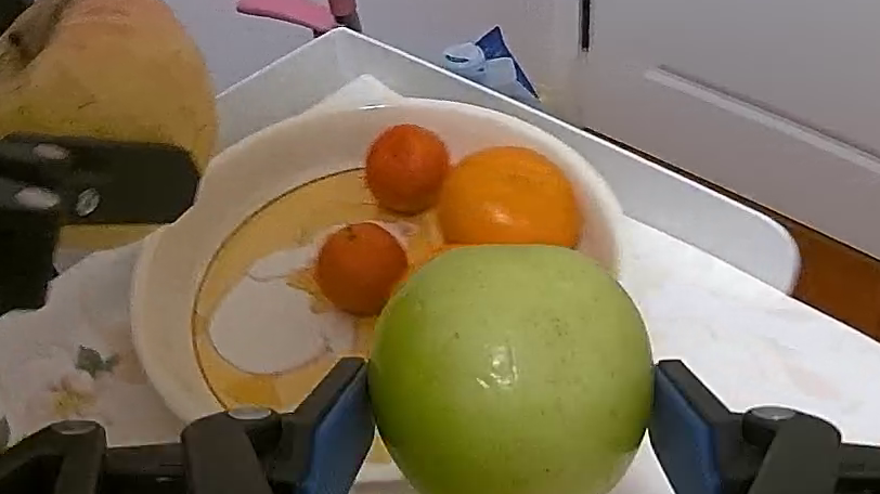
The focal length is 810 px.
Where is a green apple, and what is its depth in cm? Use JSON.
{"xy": [508, 366], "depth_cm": 11.7}
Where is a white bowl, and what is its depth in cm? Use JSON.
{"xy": [310, 146], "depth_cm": 37.7}
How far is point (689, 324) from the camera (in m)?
0.32
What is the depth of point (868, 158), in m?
1.24
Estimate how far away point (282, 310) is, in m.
0.32
